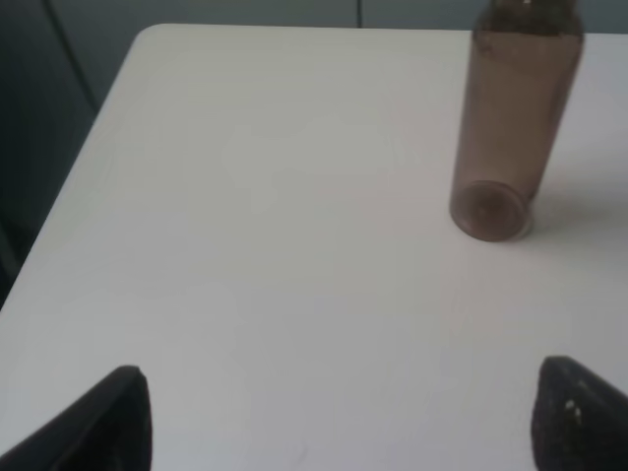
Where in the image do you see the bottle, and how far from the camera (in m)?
(511, 128), 0.367 m

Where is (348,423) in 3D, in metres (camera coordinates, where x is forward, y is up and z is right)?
(0.369, -0.115, 0.021)

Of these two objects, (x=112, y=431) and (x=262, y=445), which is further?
(x=262, y=445)

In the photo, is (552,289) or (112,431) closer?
(112,431)

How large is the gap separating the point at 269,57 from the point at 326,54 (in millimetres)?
59

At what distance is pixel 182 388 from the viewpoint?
38.6cm

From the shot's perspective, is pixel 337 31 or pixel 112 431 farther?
pixel 337 31

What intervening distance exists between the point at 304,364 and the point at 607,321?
209 mm

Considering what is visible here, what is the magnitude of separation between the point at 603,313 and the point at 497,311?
0.07m

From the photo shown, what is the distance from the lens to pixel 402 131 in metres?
0.54

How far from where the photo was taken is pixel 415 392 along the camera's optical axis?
38.1cm

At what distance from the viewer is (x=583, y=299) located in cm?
42.5

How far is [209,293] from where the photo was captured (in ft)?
1.42

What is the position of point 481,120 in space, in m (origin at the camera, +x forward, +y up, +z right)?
(0.371, 0.071, 0.104)

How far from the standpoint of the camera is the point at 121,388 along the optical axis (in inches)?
3.81

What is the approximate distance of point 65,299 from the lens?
0.43 metres

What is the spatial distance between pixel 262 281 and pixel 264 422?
0.348 ft

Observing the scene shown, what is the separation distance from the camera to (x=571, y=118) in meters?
0.55
